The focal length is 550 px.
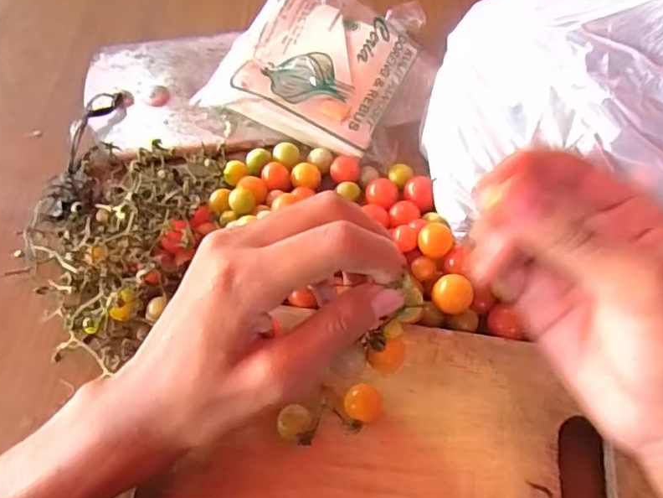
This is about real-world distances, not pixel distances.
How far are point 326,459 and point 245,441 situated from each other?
40 millimetres

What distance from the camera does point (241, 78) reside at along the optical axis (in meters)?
0.36

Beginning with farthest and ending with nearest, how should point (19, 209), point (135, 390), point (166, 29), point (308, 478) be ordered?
point (166, 29), point (19, 209), point (308, 478), point (135, 390)

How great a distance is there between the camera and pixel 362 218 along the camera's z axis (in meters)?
0.23

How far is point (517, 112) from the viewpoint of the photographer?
0.31 metres

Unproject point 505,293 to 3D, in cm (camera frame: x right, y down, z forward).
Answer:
(8.0, 2.0, 25.6)

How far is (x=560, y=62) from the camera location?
29.4 centimetres

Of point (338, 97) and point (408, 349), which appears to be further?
point (338, 97)

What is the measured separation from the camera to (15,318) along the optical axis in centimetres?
30.4

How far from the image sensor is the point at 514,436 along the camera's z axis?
27.3 cm

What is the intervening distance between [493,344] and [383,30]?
0.731 ft

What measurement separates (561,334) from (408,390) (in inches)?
3.19

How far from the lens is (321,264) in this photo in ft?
0.64

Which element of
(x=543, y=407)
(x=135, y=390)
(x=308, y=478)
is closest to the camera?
(x=135, y=390)

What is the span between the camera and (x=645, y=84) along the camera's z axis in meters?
0.26

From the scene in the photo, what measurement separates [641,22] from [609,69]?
0.03m

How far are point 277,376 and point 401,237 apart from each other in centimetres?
13.9

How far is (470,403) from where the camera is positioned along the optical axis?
0.28m

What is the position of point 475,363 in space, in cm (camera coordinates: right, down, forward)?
(7.6, 6.1, 29.2)

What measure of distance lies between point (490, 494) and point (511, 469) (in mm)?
16

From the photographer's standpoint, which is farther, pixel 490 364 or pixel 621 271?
pixel 490 364

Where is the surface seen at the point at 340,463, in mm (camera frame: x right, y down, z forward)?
(4, 103, 262)

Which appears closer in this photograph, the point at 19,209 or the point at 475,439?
the point at 475,439
